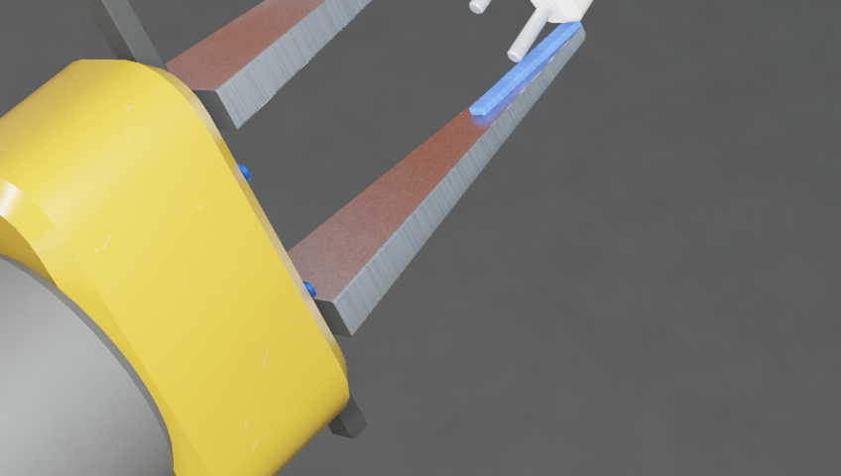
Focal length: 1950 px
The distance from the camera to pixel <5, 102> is 196 centimetres.
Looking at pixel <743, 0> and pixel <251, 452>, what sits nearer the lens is pixel <251, 452>.
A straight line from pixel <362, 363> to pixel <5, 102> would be 49 centimetres long.
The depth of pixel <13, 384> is 39 centimetres.
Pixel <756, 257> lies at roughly 178 centimetres from the camera.
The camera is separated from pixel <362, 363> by 174 centimetres.
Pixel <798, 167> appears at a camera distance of 185 centimetres.
